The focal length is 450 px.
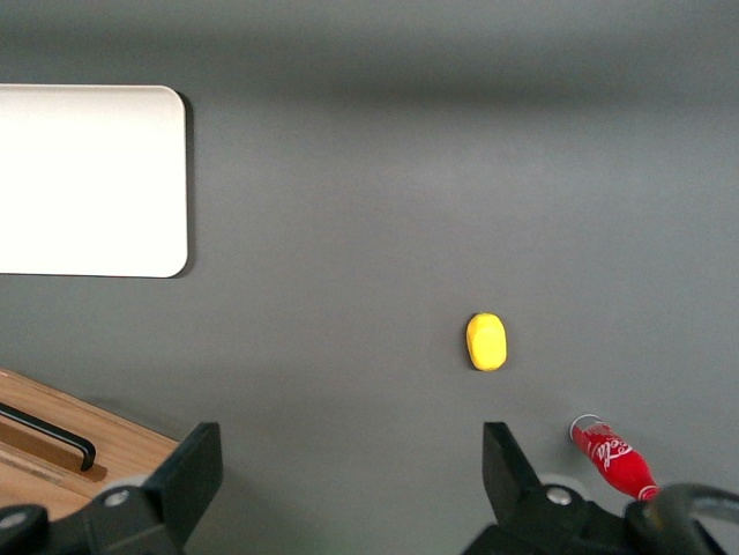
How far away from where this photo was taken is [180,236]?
0.632m

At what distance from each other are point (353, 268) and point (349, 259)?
1.5cm

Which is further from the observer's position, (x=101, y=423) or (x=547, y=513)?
(x=101, y=423)

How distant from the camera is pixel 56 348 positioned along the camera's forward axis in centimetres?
65.8

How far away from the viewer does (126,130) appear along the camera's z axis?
2.040 feet

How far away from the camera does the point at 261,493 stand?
2.196 feet

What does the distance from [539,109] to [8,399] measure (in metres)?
0.820

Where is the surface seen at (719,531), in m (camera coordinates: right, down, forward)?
(0.505, 0.371, 0.648)

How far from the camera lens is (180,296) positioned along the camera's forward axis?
2.113 ft

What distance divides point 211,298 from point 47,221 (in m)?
0.263

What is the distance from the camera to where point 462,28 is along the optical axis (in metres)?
0.596

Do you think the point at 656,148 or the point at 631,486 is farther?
the point at 656,148

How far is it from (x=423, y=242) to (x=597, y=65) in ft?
1.093

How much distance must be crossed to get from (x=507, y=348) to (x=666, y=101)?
0.399 m

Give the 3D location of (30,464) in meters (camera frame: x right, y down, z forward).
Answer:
(-0.397, 0.215, 0.508)

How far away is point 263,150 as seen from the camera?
2.035ft

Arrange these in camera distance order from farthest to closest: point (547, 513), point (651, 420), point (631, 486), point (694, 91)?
1. point (651, 420)
2. point (694, 91)
3. point (631, 486)
4. point (547, 513)

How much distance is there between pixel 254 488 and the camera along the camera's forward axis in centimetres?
66.9

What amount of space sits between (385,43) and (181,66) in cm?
28.3

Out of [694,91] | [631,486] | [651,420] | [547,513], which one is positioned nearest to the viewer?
[547,513]

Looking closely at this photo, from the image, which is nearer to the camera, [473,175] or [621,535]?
[621,535]

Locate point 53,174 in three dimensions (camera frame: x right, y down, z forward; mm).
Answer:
(-461, -149, 632)

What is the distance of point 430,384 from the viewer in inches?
25.34
